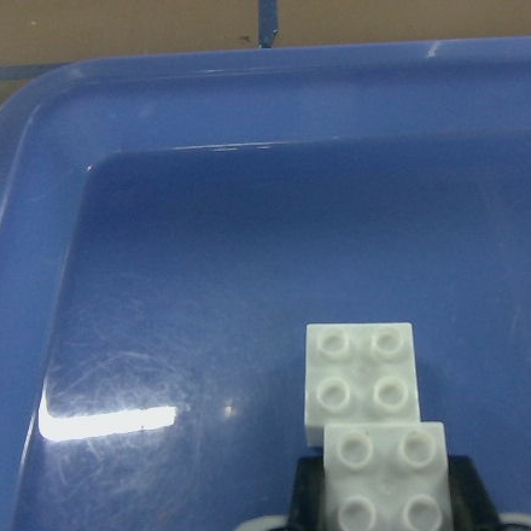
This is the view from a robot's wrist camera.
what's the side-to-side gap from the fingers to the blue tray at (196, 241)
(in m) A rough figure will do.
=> 0.07 m left.
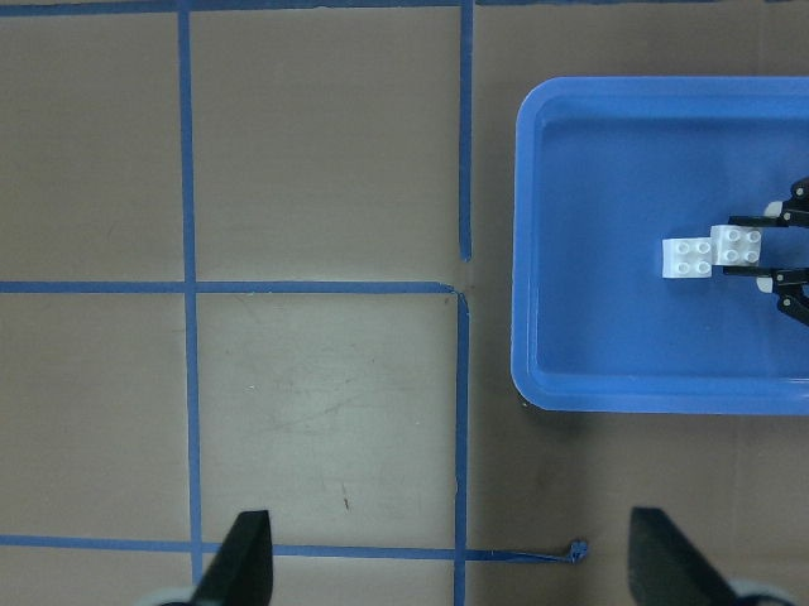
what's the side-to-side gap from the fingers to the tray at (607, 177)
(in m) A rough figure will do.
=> 0.15 m right.
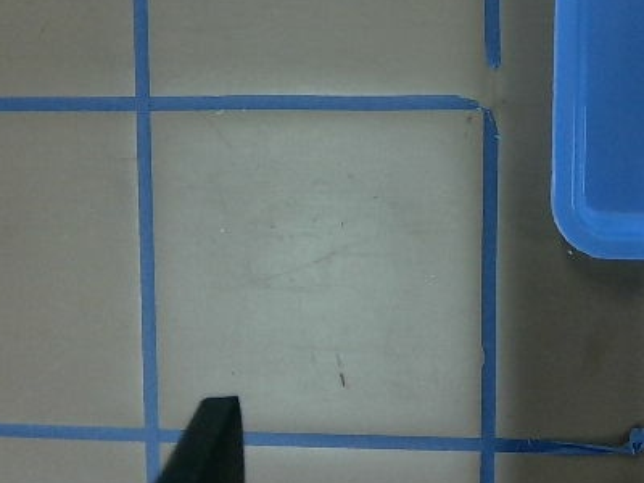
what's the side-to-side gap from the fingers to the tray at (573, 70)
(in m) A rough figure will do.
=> 0.08 m right.
